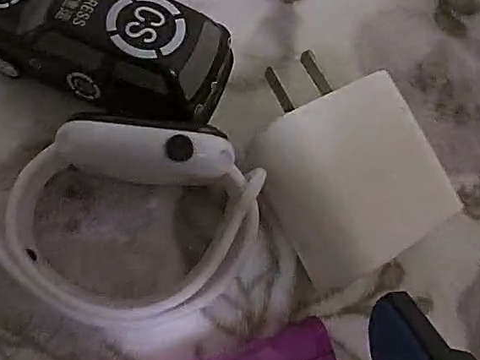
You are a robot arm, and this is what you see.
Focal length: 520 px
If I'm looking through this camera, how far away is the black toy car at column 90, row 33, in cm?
about 12.1 cm
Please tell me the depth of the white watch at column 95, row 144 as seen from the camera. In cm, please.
about 11.0 cm
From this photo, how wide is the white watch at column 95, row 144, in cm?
about 5.7 cm
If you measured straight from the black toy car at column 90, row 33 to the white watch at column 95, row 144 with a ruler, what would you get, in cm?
about 2.9 cm
